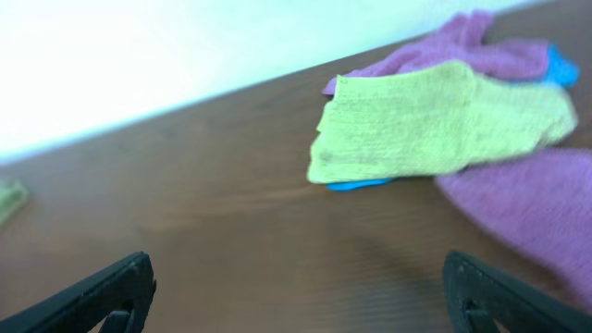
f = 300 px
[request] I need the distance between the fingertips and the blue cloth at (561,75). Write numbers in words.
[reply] forty-two centimetres
